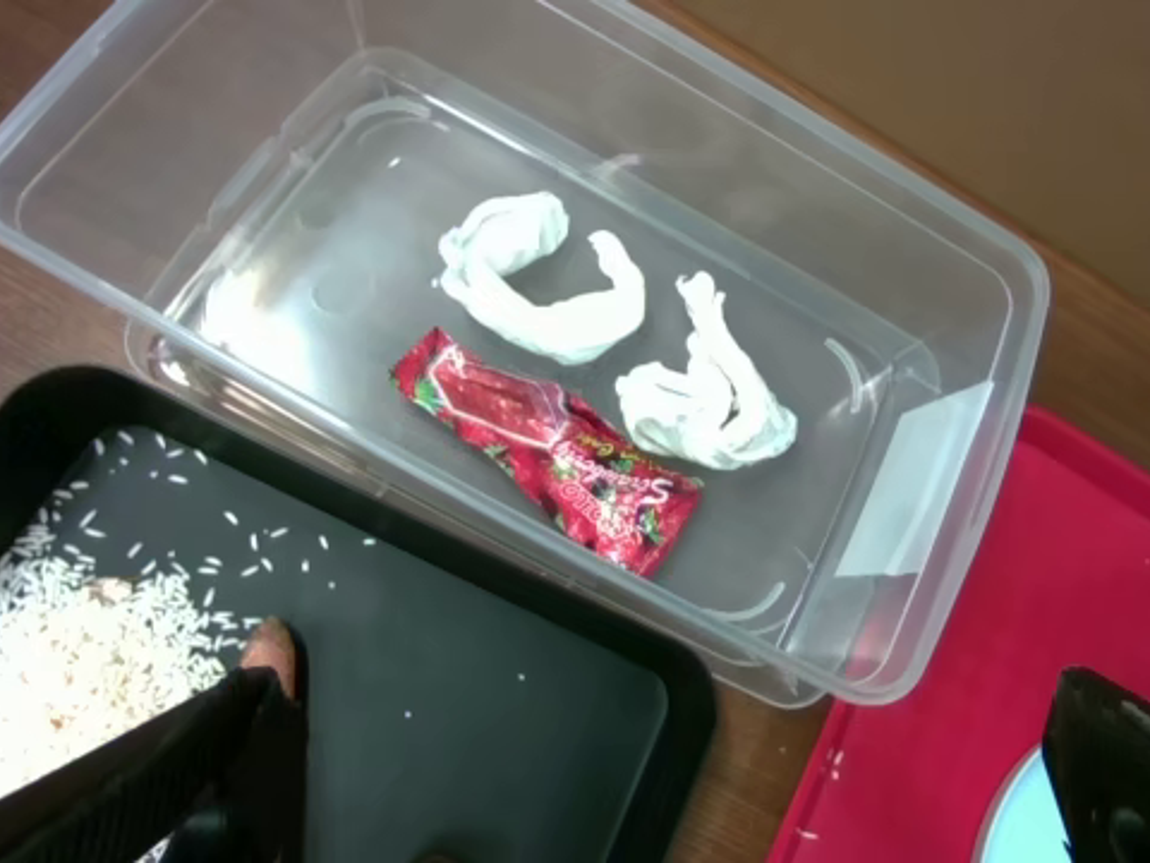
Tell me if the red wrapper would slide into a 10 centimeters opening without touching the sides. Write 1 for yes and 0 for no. 1
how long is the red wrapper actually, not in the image ~13 centimeters
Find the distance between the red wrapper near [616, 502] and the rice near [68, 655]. ~21 centimeters
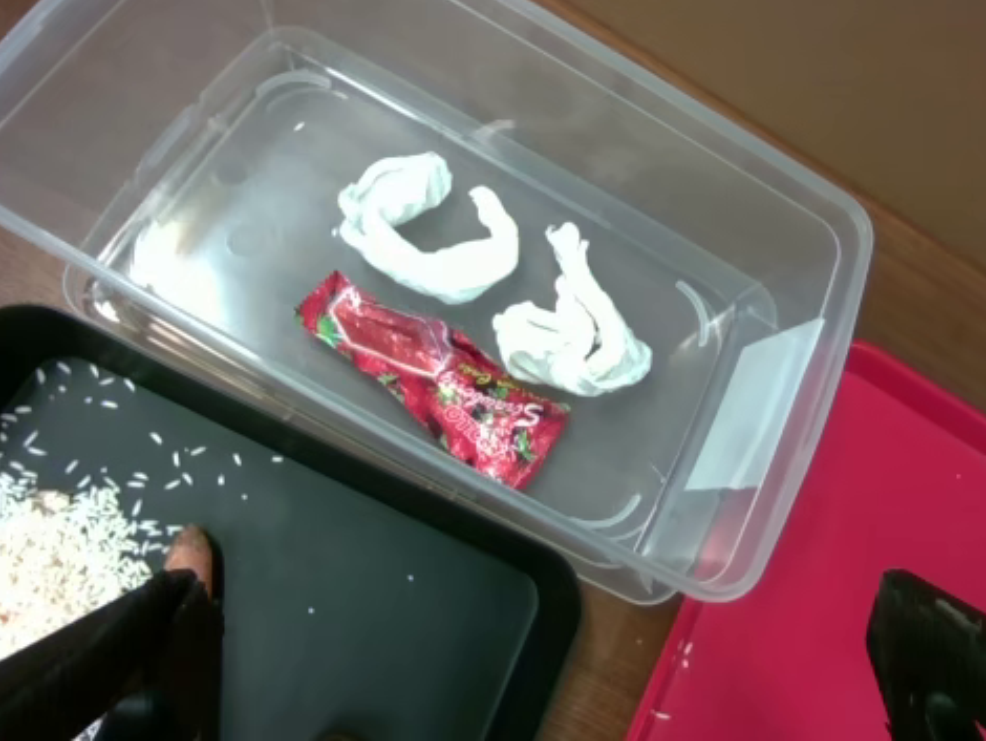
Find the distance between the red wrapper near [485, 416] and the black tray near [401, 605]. ~9 centimeters
